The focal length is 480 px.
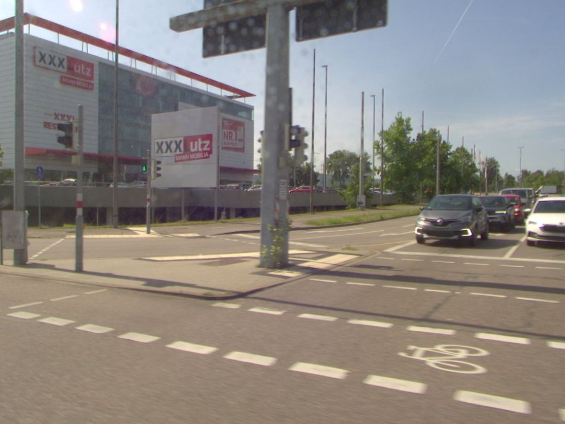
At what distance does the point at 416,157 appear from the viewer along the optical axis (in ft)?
189

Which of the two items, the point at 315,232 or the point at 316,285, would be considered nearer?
the point at 316,285

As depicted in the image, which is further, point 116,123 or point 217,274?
point 116,123

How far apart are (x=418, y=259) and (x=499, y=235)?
9.23m

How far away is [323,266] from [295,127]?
3.14 meters

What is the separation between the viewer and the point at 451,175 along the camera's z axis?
236 ft

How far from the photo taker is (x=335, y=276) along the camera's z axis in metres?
10.2

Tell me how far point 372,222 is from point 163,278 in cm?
2265

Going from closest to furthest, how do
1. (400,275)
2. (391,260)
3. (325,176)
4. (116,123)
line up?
(400,275)
(391,260)
(116,123)
(325,176)

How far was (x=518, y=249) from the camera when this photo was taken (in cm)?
1530

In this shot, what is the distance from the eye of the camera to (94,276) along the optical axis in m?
9.32

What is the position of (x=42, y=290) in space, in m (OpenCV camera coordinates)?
(-4.19, 1.31, 8.07)

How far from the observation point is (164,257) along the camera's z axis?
12.7m

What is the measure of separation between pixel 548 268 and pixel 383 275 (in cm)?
388

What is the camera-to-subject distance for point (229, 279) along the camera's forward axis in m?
9.31

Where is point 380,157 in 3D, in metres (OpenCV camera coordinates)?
(11.52, -6.38, 59.68)

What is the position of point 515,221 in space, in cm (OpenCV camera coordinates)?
(1069, 39, 2382)

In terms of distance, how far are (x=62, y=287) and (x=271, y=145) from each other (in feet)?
17.2

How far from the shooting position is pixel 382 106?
48754mm

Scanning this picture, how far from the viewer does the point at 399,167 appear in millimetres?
58472

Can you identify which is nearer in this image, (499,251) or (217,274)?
(217,274)

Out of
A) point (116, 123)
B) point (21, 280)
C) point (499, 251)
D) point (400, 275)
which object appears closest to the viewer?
point (21, 280)

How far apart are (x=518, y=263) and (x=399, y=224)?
16625mm
